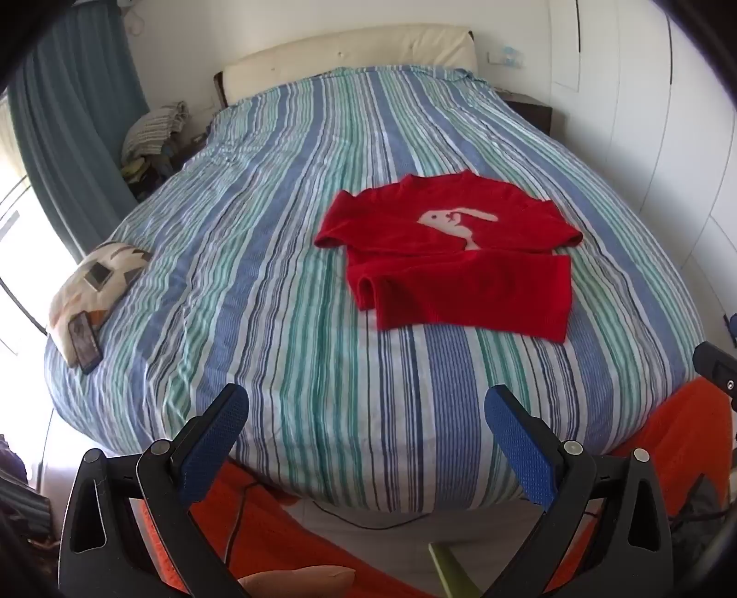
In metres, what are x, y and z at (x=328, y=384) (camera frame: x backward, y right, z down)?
(-0.335, -0.043, 0.097)

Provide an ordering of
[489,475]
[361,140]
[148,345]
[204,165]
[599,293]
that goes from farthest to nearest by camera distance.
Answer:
1. [204,165]
2. [361,140]
3. [148,345]
4. [599,293]
5. [489,475]

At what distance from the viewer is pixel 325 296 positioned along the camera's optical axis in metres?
0.422

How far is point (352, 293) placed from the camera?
41.9 cm

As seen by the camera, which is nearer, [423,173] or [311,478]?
[311,478]

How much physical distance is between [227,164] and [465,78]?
138.0cm

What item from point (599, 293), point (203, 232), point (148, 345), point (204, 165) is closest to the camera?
point (599, 293)

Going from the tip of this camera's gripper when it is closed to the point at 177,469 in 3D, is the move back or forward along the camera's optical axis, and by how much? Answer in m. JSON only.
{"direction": "back", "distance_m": 0.071}

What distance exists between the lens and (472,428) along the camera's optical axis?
0.931 ft

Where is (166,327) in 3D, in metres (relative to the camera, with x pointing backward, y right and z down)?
(-0.437, -0.366, 0.042)

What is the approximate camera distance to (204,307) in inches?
17.74

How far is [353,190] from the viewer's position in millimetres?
610

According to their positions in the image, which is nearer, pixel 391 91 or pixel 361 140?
pixel 361 140

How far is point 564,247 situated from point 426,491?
45.3 centimetres

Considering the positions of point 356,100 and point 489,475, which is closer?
point 489,475

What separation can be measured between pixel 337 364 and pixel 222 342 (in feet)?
0.616

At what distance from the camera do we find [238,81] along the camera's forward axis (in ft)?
4.249

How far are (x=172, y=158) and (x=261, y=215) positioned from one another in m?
1.800

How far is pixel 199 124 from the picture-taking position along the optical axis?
64.20 inches

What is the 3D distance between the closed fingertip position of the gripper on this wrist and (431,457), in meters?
0.223

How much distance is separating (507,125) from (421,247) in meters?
0.849

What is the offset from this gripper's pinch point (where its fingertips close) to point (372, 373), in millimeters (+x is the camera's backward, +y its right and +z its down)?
(-209, 11, 49)

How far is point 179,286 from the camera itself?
0.503 metres

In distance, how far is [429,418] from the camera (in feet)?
0.980

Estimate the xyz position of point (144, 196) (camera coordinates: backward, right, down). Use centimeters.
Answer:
(-150.4, -159.4, -78.4)

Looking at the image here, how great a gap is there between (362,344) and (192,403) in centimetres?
25.8

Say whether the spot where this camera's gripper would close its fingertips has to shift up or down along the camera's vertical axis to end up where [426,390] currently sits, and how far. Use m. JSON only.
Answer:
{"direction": "down", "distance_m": 0.065}
